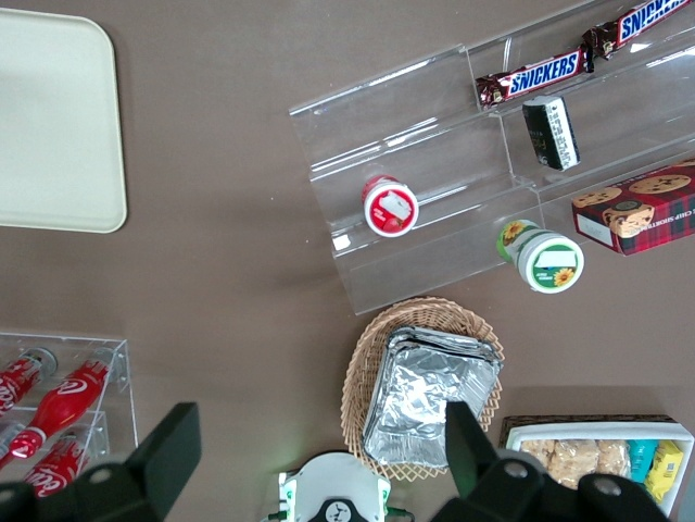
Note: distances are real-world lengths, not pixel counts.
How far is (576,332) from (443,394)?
0.235 metres

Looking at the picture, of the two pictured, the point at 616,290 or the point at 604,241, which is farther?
the point at 616,290

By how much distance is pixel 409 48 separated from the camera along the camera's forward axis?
0.520 meters

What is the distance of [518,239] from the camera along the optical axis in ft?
1.357

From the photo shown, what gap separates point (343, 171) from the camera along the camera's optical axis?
0.558 metres

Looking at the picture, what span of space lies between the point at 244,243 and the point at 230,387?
23.2 centimetres

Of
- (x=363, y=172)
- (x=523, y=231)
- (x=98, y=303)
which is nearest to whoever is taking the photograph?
(x=523, y=231)

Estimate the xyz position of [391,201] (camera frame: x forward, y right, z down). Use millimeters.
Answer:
(411, 35, -53)

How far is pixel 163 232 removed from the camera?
1.897 feet

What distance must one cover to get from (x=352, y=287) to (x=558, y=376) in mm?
386

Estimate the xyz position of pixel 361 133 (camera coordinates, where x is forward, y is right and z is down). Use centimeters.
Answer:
(54.6, 0.9, -15.8)

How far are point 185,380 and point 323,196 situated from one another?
34.9 centimetres

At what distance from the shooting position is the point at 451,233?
0.578 metres

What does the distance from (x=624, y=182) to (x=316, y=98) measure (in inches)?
14.15

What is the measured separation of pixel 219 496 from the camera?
0.715 meters

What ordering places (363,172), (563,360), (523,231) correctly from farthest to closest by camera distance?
(563,360)
(363,172)
(523,231)

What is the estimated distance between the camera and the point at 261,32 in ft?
1.657

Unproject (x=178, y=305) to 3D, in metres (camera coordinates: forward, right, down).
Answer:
(0.613, -0.249, 0.067)

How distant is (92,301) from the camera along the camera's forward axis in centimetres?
60.7

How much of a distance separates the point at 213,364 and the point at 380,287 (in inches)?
11.64

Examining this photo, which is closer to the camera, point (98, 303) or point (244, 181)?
point (244, 181)

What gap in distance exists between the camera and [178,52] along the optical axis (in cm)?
50.9
